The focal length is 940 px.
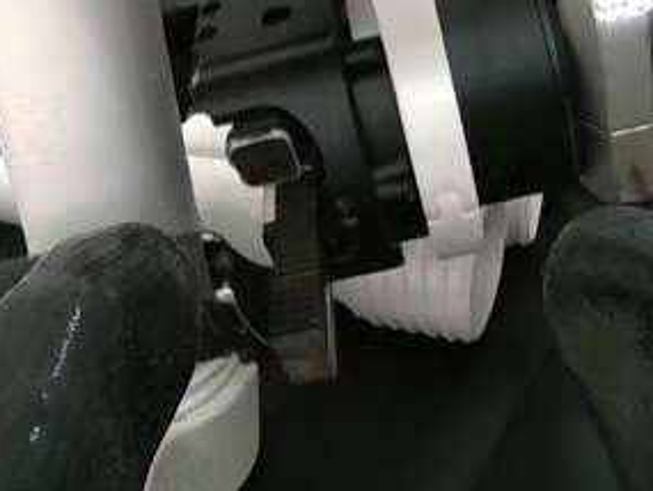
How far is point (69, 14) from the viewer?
144mm

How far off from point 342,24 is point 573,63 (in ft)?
0.14

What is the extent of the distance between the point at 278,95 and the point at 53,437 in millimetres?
109

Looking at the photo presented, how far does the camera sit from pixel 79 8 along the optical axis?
0.472 ft

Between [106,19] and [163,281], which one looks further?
[106,19]

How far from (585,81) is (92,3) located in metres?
0.09

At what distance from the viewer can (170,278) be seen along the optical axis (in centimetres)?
9.7

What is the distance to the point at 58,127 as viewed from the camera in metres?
0.15

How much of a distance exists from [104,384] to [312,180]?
0.333 ft

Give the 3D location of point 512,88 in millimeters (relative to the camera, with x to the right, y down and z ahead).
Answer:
(33, -28, 167)

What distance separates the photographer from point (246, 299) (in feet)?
0.54

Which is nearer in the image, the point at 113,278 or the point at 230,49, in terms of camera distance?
the point at 113,278

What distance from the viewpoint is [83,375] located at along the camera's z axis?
0.224 feet

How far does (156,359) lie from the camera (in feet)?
0.29

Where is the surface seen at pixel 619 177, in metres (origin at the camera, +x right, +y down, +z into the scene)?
(0.054, -0.013, 0.174)

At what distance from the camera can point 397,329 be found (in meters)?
0.25

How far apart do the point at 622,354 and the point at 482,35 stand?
0.10 meters

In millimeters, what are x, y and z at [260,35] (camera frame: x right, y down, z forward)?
(-12, -38, 167)

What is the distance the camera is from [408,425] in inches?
9.08

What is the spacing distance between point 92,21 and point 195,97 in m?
0.03
